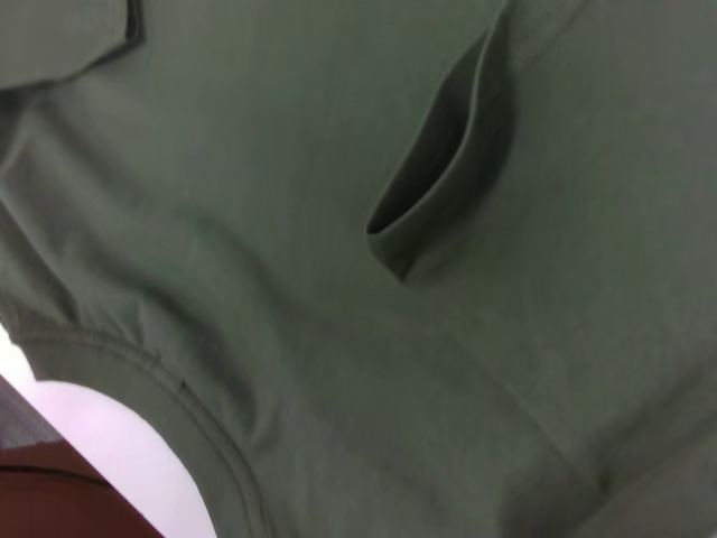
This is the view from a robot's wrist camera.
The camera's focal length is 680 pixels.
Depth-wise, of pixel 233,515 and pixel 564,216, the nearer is pixel 564,216.
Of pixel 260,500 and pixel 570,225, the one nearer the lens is pixel 570,225.
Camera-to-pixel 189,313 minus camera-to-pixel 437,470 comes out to 7 centimeters.
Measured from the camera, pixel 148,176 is 33 centimeters away.
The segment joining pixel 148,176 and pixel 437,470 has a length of 19 centimeters.
